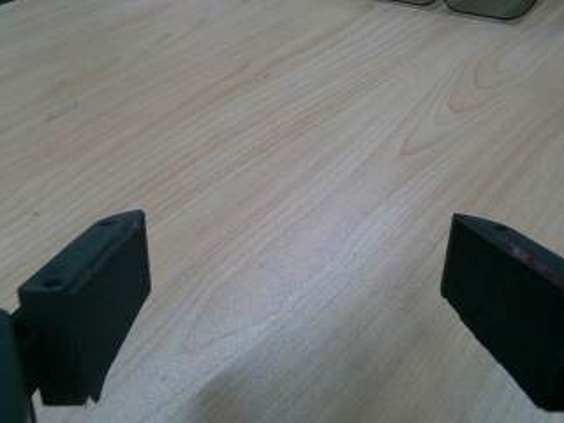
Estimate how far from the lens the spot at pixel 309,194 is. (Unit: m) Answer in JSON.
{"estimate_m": 0.170}
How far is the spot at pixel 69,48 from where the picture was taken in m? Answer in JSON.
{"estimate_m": 0.301}
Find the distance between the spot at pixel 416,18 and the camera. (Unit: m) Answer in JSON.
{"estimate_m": 0.290}
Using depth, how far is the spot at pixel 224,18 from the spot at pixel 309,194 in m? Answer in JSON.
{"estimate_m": 0.224}
